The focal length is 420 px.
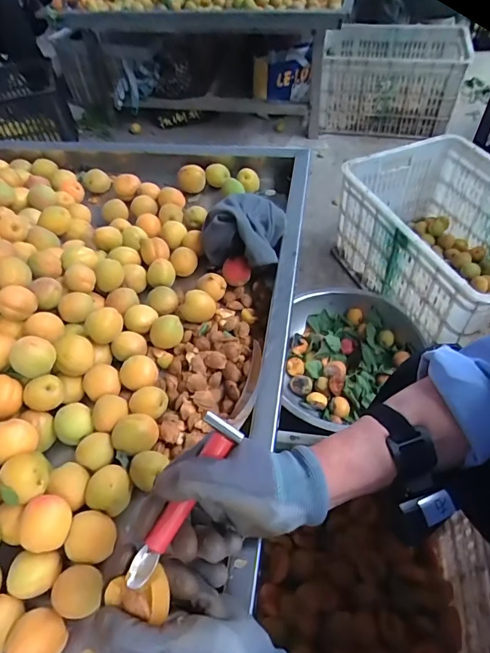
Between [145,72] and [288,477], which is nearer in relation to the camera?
[288,477]

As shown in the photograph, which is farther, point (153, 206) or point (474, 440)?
point (153, 206)

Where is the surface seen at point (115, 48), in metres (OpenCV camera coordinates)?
(-0.565, -1.213, 1.836)

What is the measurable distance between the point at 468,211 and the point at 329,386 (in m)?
0.639

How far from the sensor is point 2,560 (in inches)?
16.06

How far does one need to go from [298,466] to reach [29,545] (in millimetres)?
265

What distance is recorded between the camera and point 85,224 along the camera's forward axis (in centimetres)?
70.9

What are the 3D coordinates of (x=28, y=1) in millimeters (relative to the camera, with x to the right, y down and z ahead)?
(-1027, -1544, 2003)

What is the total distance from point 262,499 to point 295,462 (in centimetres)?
4.5

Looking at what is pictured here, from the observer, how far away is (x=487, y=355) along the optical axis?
36.6cm

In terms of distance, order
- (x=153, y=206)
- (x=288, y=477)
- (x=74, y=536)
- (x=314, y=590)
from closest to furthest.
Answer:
(x=288, y=477), (x=74, y=536), (x=314, y=590), (x=153, y=206)

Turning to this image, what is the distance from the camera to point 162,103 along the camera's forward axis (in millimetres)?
1768

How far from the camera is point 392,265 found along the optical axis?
0.987 metres

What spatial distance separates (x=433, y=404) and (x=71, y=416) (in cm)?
38.2

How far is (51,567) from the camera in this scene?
1.281ft

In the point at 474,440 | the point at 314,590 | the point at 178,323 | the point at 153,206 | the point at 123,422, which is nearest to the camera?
the point at 474,440

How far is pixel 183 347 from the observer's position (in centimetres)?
55.4

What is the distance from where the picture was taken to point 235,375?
52.0cm

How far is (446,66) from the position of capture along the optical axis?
133.9 centimetres

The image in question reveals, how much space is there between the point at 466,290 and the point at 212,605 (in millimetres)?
696

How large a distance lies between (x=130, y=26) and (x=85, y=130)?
1.690 feet

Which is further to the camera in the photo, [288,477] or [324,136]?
[324,136]

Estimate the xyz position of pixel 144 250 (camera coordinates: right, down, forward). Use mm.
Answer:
(-155, -118, 649)
